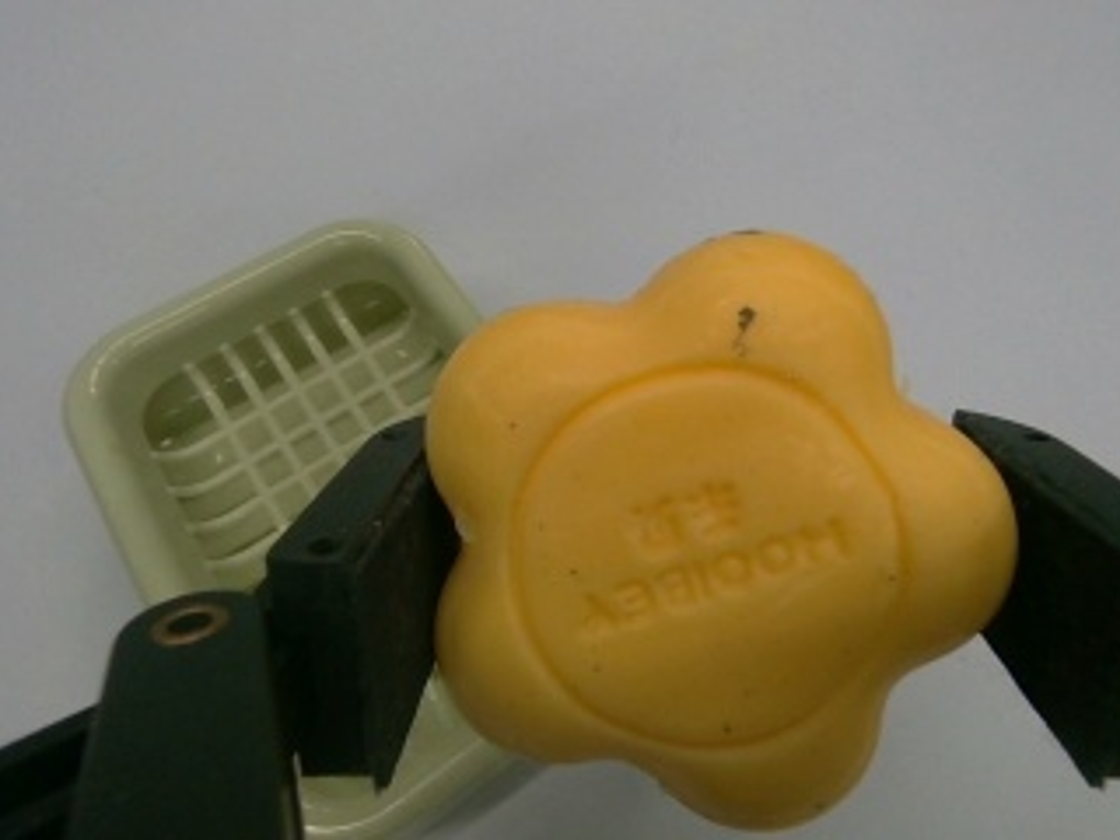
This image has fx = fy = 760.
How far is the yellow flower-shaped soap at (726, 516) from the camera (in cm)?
7.4
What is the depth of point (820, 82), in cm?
24.9
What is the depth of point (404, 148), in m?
0.23
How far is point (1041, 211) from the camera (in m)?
0.23
